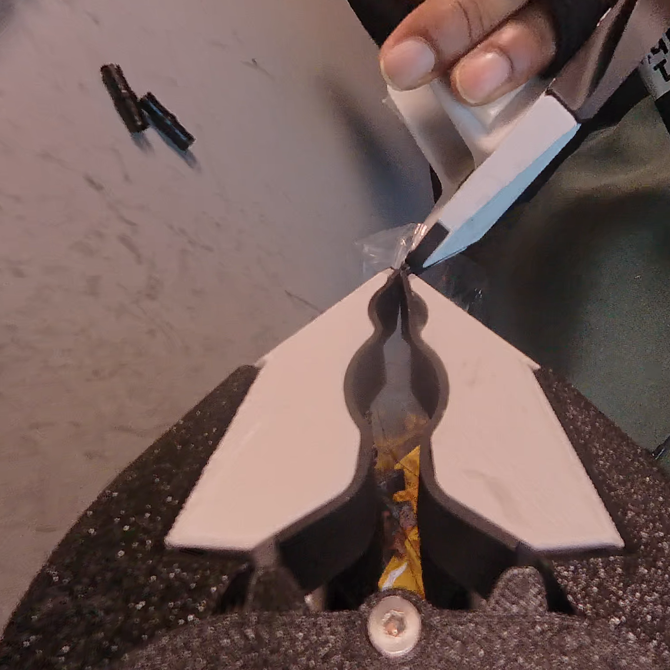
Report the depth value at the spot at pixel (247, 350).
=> It's 14.4 cm away.
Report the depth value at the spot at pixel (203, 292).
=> It's 13.8 cm away.
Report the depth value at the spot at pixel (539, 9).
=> It's 12.5 cm away.
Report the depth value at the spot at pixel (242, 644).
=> It's 5.3 cm away.
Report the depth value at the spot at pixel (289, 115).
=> It's 19.5 cm away.
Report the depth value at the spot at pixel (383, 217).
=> It's 23.8 cm away.
